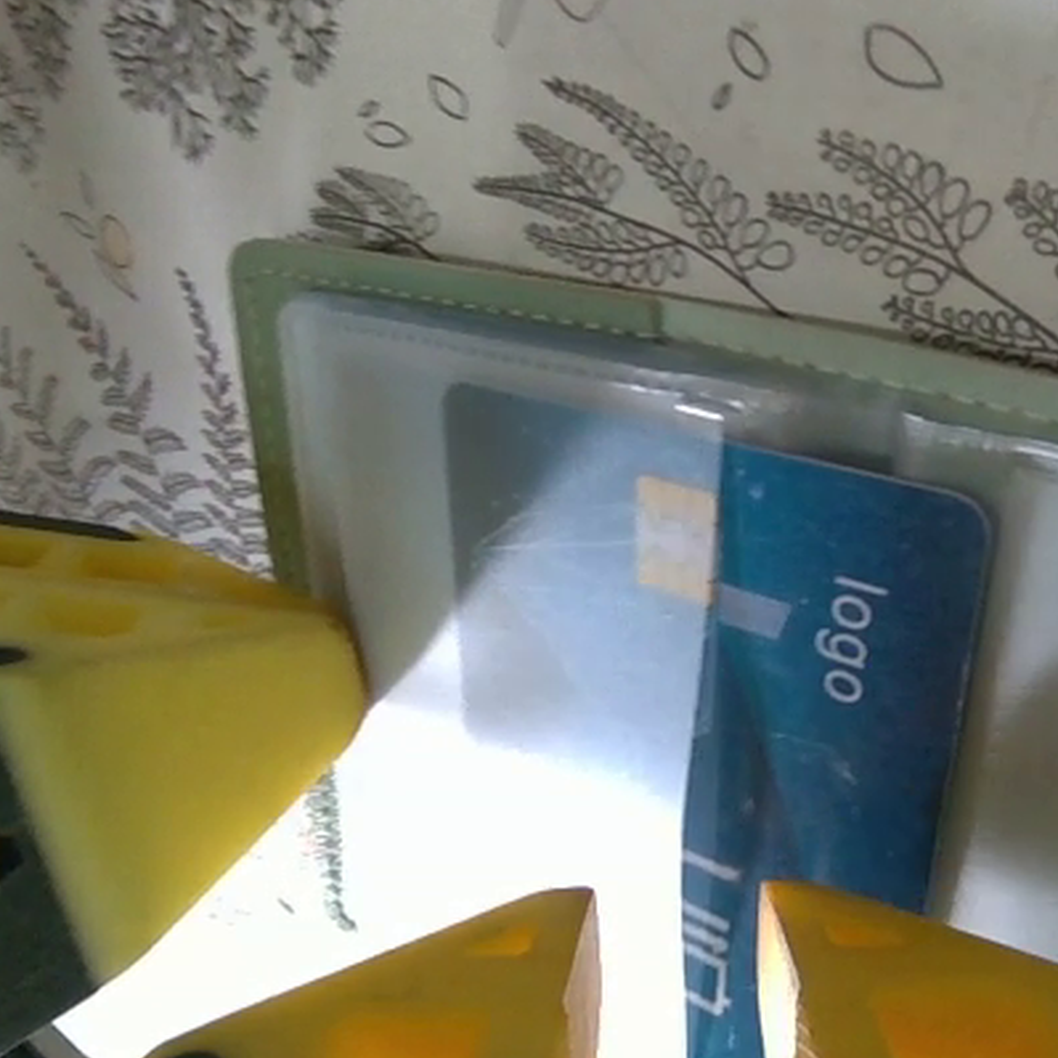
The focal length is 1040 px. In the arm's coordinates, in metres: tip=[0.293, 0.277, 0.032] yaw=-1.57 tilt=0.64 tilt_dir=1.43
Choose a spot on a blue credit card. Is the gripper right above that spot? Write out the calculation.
Blue credit card: at (860, 677)
Spot straight below the gripper: (771, 844)
Error right in the image ~ 0.009 m
Error up in the image ~ 0.022 m
Image right, in the arm's axes = (cos(yaw), sin(yaw)) = (cos(-1.57), sin(-1.57)) = (0.001, -1.000)
Image up, in the arm's axes = (-sin(yaw), cos(yaw)) = (1.000, 0.001)
Move = error right * image right + error up * image up = 0.009 * (0.001, -1.000) + 0.022 * (1.000, 0.001) = (0.022, -0.009) m
Target = tip + move = (0.293, 0.277) + (0.022, -0.009) = (0.315, 0.268) m
Distance to move = sqrt(0.022**2 + (-0.009)**2) = 0.024 m
Lined up (within 0.02 m)? 0.024 >= 0.02, so no
